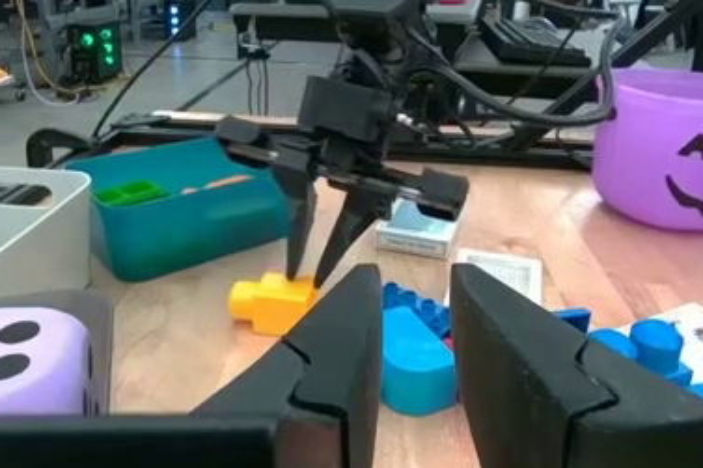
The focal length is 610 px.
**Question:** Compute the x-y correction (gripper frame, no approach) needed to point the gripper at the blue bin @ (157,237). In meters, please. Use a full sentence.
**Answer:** To center the blue bin @ (157,237) on the tool axis, the gripper moves 0.160 m to the left and 0.142 m down.

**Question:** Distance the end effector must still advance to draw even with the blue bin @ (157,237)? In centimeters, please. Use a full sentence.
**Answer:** The approach depth from the fingertips to the blue bin @ (157,237) is about 31.4 cm.

